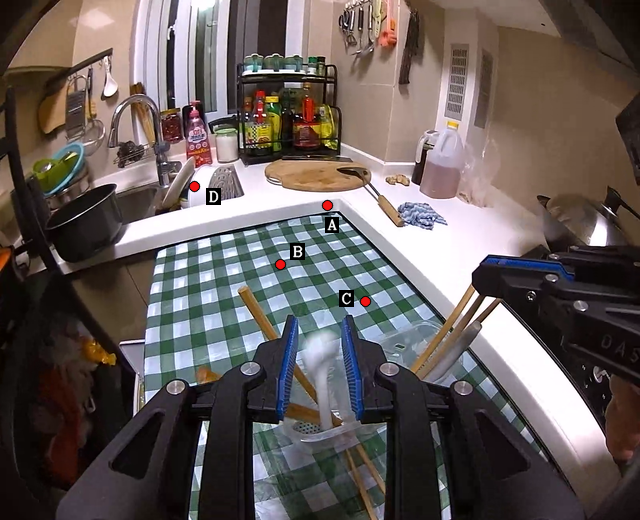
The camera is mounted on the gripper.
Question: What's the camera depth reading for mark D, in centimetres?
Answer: 60.4 cm.

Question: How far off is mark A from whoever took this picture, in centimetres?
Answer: 63.4 cm.

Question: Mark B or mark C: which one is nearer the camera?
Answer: Mark C.

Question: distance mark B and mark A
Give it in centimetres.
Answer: 23.5 cm.

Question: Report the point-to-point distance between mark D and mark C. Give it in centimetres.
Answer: 54.6 cm.

